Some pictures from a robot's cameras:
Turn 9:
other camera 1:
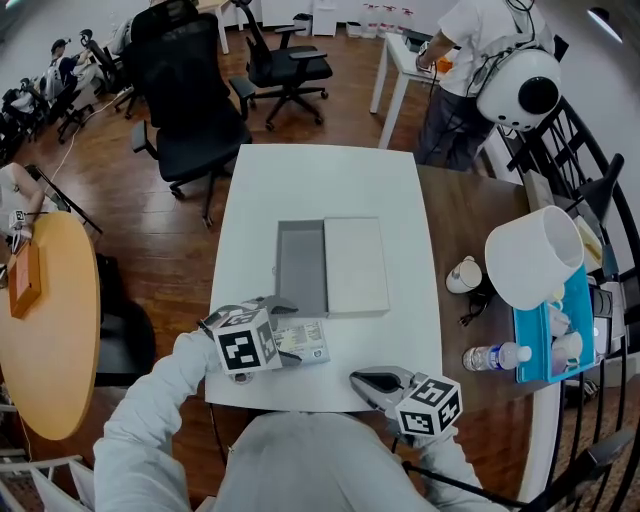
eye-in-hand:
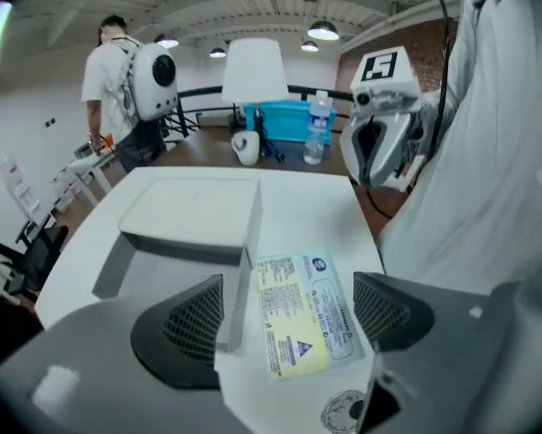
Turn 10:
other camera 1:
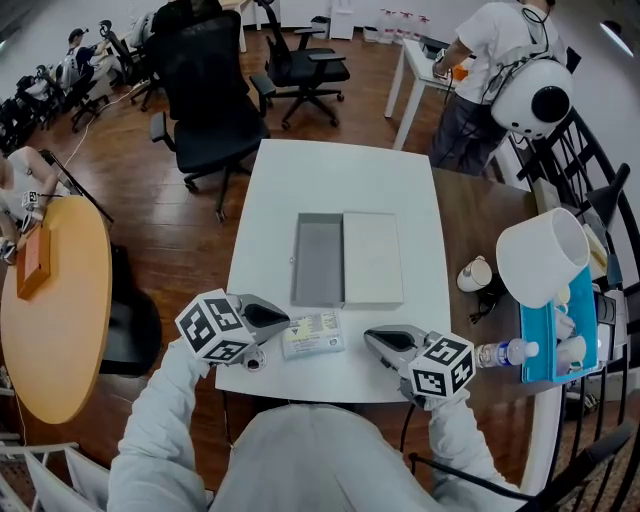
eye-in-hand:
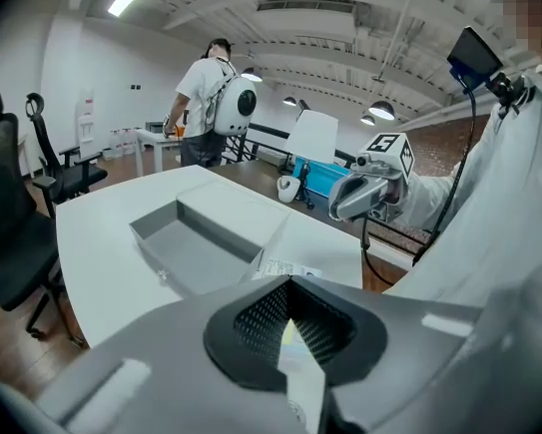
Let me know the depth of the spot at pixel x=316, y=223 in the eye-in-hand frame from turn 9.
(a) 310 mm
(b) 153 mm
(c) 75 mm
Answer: (a)
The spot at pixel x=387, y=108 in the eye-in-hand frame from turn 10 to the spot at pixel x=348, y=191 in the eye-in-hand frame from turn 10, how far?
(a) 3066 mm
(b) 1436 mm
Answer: (a)
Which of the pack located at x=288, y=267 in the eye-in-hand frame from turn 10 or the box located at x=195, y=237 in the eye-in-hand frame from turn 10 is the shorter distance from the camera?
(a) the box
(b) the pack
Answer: (b)
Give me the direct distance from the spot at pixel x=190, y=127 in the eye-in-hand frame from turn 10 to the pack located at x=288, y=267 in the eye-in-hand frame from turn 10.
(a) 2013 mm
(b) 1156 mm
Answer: (b)
